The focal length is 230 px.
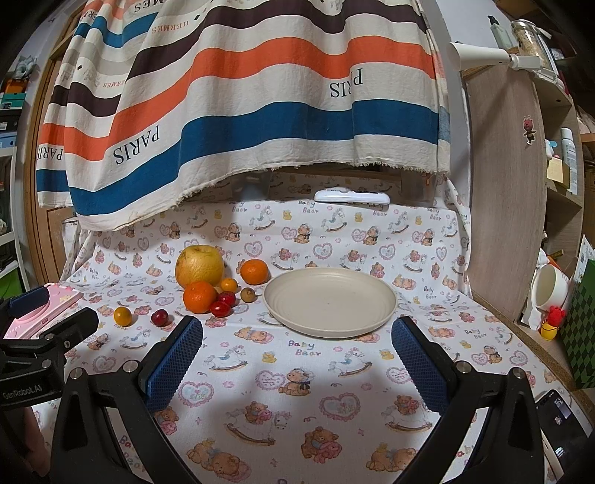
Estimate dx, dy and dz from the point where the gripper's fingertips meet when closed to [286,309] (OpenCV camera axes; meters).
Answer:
(-0.017, 0.048, 0.190)

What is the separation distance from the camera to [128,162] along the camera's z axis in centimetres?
35.0

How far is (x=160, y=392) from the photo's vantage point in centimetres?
5.8

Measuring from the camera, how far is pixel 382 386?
185mm

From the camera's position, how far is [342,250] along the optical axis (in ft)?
1.43

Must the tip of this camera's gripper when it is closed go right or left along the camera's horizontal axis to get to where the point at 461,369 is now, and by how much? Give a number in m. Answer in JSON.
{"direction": "right", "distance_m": 0.057}

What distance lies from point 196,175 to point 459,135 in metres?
0.54

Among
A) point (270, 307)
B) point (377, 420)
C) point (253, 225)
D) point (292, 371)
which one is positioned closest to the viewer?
point (377, 420)

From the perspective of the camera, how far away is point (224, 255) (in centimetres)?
44.4

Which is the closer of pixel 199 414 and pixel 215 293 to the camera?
pixel 199 414

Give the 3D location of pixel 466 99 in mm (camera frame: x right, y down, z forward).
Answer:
(392, -353, 331)

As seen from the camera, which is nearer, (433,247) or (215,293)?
(215,293)

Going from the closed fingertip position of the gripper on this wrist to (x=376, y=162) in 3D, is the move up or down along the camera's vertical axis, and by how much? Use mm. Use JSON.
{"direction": "up", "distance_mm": 183}

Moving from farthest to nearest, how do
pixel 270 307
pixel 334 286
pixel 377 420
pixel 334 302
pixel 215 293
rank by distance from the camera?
pixel 334 286 > pixel 334 302 > pixel 215 293 > pixel 270 307 > pixel 377 420

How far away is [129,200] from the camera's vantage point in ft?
1.18

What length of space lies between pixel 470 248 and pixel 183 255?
56.6 cm

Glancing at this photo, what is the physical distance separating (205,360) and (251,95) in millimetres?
412

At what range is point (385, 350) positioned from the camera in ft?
0.78

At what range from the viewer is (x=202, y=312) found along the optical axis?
30.1 centimetres

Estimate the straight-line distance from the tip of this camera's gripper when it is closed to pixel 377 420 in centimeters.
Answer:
12.8

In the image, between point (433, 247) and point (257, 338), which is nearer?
point (257, 338)

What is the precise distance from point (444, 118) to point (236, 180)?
41.6 cm

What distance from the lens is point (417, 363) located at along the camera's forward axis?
0.245 ft

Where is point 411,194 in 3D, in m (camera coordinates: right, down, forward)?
(0.243, -0.122, 0.436)

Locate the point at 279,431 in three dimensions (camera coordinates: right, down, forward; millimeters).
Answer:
(-14, 145, 141)

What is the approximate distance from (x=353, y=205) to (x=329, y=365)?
0.956 ft

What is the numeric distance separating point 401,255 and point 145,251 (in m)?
0.56
